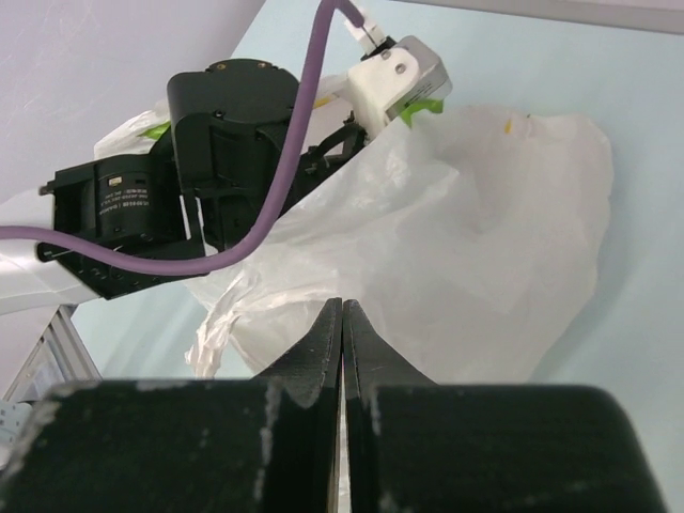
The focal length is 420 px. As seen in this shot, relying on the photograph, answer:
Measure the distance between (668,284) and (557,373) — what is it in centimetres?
10.6

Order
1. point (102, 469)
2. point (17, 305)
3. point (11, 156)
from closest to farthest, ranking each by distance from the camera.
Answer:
point (102, 469), point (17, 305), point (11, 156)

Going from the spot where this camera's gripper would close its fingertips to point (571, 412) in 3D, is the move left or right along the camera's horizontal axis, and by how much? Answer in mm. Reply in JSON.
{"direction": "right", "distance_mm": 18}

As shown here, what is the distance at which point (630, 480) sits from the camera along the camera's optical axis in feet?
0.10

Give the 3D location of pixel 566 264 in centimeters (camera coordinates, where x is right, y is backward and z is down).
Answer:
(17.4, -32.8, 0.4)

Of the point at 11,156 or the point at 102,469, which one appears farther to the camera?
the point at 11,156

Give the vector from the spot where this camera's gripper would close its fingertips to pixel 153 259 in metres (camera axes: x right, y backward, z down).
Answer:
(-0.108, -0.086, -0.017)

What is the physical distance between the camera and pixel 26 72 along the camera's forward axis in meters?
0.58

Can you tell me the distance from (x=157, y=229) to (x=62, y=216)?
0.06m

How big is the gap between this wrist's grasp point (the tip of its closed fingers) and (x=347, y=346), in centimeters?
5.0

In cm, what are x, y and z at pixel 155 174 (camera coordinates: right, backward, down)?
(-11.6, -25.3, -5.2)

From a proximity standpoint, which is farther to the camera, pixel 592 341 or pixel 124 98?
pixel 124 98

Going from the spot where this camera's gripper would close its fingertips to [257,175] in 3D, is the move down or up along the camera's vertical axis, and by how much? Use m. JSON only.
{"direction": "up", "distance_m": 0.063}

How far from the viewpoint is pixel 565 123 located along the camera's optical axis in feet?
1.21

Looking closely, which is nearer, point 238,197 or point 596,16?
point 238,197

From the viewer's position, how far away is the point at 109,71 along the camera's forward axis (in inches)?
25.55

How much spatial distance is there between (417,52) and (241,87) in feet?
0.33

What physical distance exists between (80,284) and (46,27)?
541 mm

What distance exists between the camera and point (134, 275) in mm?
249

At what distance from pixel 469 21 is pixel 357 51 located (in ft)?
0.50

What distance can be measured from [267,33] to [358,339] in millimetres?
726

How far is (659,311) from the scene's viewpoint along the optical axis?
1.024 ft

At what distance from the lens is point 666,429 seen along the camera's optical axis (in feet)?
0.95

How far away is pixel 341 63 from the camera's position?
0.58 metres

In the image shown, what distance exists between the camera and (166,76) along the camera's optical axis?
0.71 meters

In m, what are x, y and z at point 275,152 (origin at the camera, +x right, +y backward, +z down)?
(-0.038, -0.220, -0.056)

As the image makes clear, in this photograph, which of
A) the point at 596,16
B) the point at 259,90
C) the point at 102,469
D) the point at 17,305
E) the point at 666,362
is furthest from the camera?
the point at 596,16
